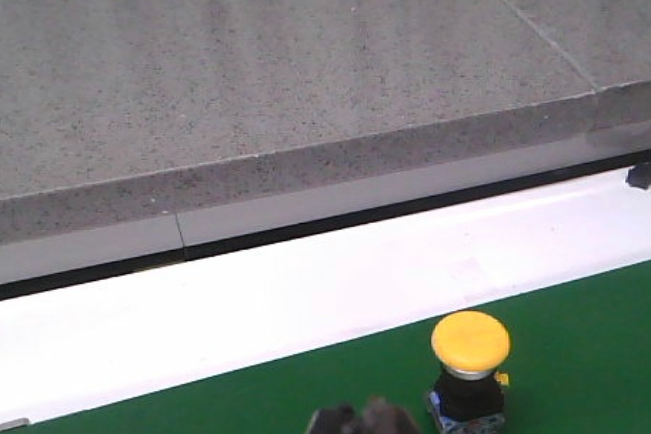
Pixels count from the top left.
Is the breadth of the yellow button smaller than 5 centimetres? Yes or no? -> yes
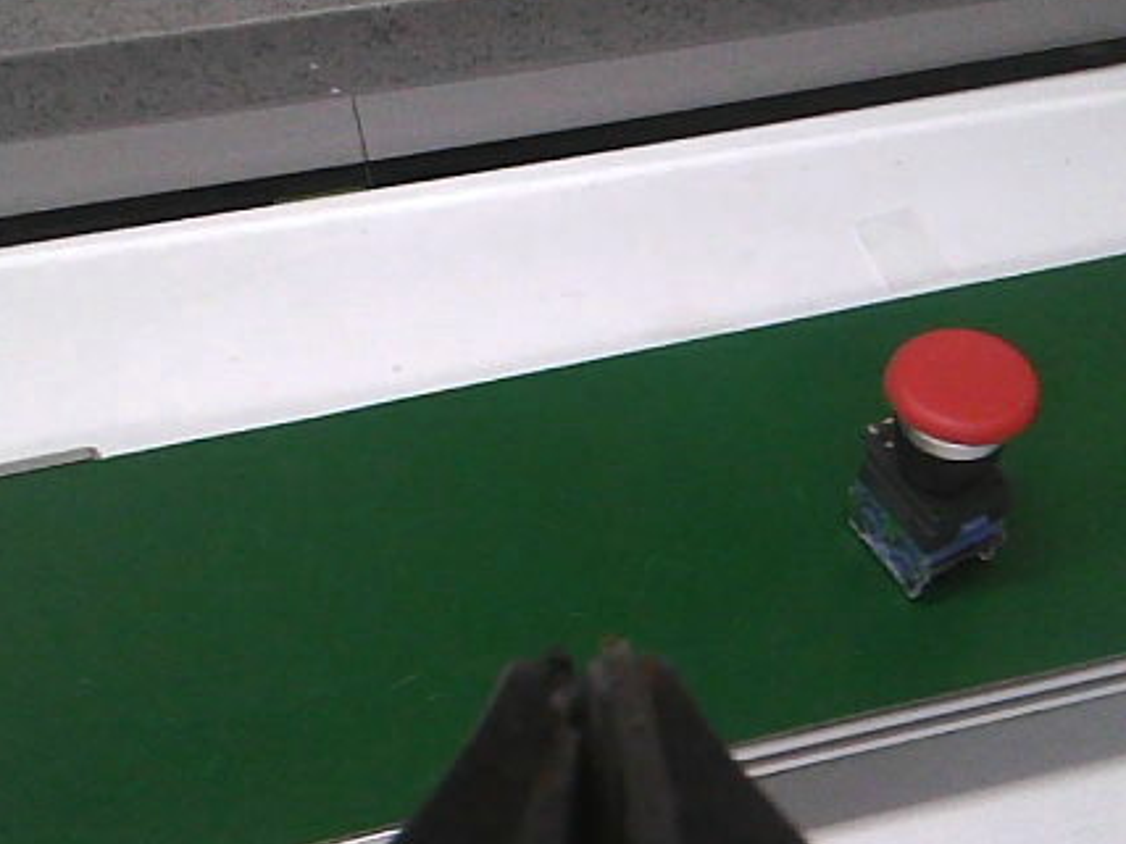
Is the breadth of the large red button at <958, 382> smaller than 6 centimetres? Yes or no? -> yes
